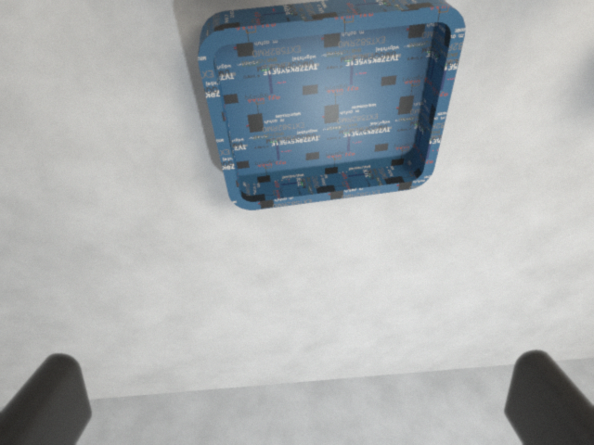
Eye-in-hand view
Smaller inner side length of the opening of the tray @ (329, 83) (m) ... 0.124
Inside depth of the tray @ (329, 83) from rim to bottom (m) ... 0.023
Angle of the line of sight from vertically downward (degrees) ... 45
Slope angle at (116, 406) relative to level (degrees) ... 90
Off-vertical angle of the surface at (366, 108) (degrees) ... 90
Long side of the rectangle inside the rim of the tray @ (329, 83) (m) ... 0.149
